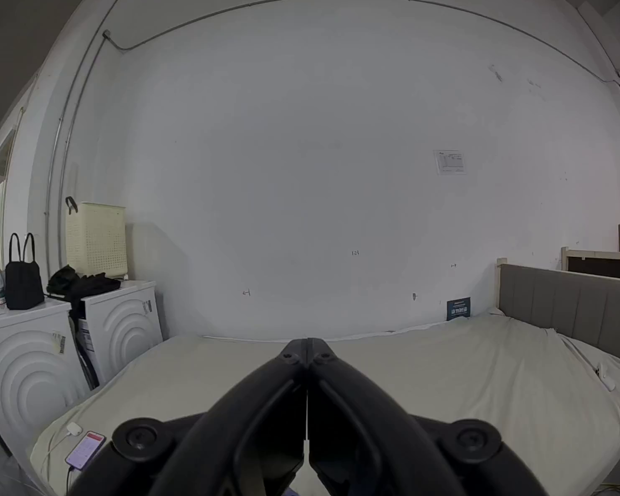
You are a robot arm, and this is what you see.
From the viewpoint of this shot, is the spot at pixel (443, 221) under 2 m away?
Yes
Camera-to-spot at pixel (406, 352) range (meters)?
0.97 m
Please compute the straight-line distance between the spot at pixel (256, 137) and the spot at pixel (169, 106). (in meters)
0.82 m
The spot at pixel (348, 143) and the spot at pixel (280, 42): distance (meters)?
1.01 m
